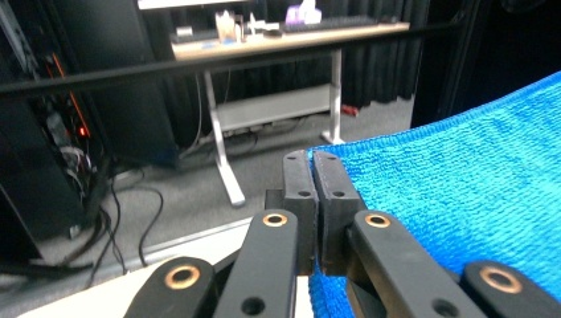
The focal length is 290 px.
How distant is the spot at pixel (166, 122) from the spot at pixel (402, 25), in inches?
approx. 45.0 in
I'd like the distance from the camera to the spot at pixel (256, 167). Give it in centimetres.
approx. 169.6 cm
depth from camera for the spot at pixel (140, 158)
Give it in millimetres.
approx. 1569 mm
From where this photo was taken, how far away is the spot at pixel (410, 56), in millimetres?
approx. 2350 mm
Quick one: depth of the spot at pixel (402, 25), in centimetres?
approx. 123.8 cm
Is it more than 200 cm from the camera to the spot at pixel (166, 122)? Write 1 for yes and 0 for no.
0
